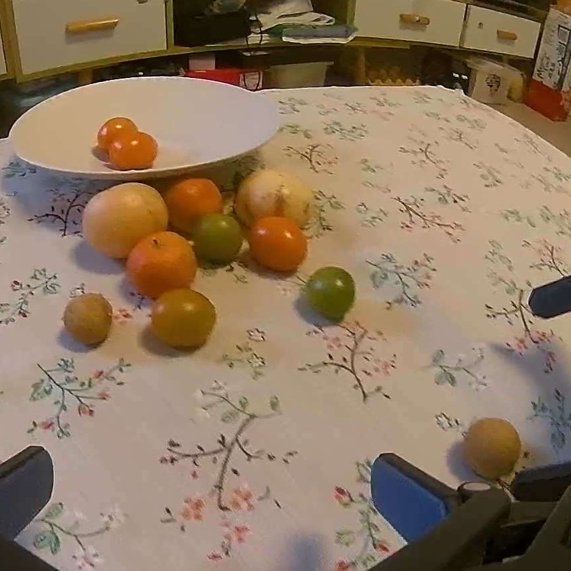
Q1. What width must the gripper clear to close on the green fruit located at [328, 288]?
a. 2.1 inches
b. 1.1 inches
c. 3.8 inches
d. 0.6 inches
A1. b

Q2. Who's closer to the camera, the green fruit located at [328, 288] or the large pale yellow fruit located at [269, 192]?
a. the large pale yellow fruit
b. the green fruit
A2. b

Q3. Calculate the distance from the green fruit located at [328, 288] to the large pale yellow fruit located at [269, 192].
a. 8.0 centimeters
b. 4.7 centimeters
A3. a

